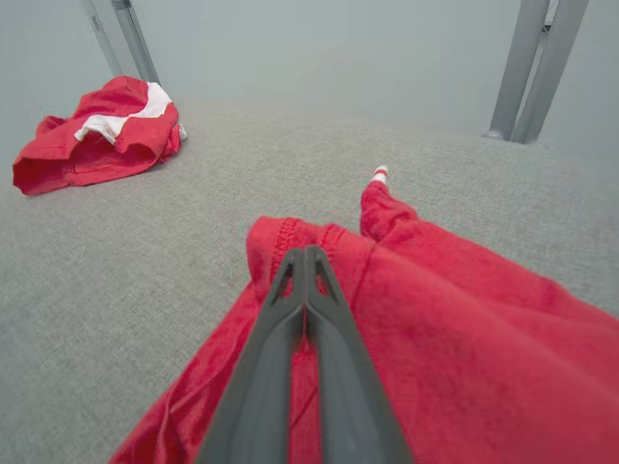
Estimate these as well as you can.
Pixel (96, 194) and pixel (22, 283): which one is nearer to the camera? pixel (22, 283)
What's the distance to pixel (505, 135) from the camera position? 22.2 inches
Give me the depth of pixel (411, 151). 10.8 inches
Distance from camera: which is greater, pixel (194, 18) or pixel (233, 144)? pixel (194, 18)
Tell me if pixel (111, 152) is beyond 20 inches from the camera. no
